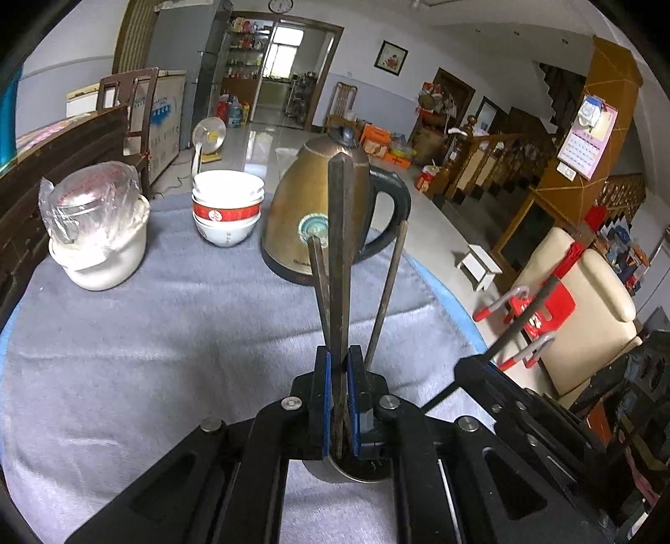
Query: what depth is the point at [168, 227] at
(Unit: centimeters)
Result: 40.1
Query: Checking: how far is the point at [425, 128] from the point at [357, 219]? (Unit: centimeters)
Result: 493.1
Query: camera distance: the point at [368, 214] less than the point at [413, 124]? Return a boolean.
Result: true
